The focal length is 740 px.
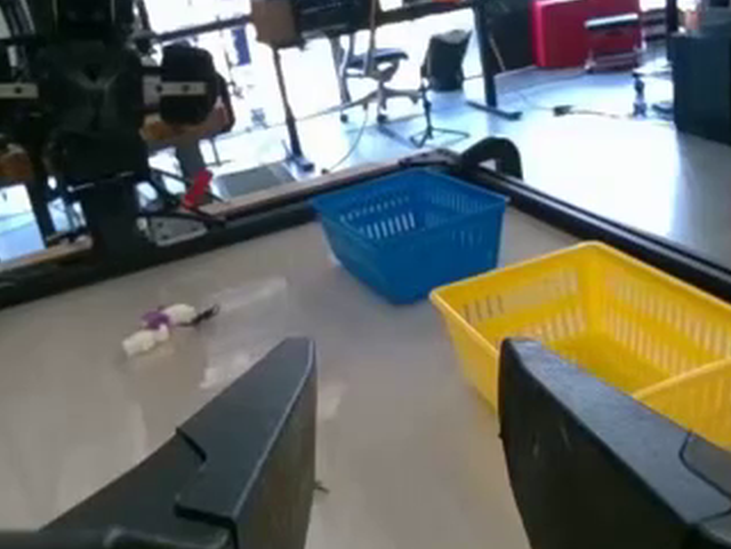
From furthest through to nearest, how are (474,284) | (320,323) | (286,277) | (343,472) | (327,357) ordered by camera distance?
(286,277) > (320,323) > (327,357) > (474,284) > (343,472)

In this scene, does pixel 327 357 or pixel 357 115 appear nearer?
pixel 327 357

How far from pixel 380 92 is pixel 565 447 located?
3387mm

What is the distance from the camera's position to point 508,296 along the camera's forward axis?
0.437m

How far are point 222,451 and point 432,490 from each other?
0.287 meters

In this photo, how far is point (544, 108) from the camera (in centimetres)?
388.3

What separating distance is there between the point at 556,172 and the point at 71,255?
277.6 centimetres

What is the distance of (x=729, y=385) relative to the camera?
1.059ft

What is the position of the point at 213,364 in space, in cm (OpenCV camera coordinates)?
(-10.0, 5.9, 49.0)

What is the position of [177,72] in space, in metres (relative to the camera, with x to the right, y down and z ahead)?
(-0.148, -0.159, 0.579)

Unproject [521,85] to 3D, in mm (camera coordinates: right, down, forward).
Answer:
(821, -992, 3892)

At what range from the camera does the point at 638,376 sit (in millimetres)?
417

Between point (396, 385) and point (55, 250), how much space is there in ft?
1.731

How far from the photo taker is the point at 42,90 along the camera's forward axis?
55.5cm

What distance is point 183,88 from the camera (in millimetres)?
584

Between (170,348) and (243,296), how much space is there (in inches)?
3.66

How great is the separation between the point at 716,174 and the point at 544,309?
9.409 feet

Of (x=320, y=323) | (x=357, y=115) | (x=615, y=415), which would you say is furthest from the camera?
(x=357, y=115)

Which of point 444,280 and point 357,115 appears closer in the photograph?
point 444,280

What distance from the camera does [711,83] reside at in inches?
133.16

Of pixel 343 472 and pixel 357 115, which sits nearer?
pixel 343 472

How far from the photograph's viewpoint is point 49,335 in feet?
1.956

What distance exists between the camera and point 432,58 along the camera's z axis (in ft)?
11.694
